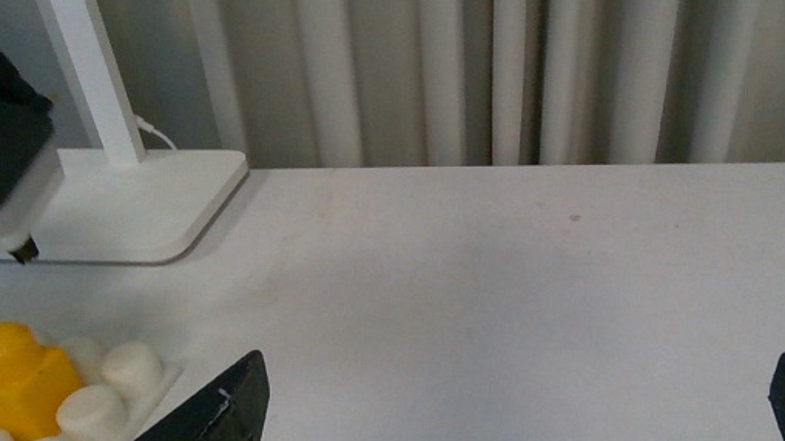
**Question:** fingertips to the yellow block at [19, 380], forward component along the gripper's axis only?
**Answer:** 0.128m

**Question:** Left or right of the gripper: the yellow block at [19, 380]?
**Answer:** left

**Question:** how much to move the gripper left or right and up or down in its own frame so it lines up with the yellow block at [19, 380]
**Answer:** left by 0.207m, down by 0.127m

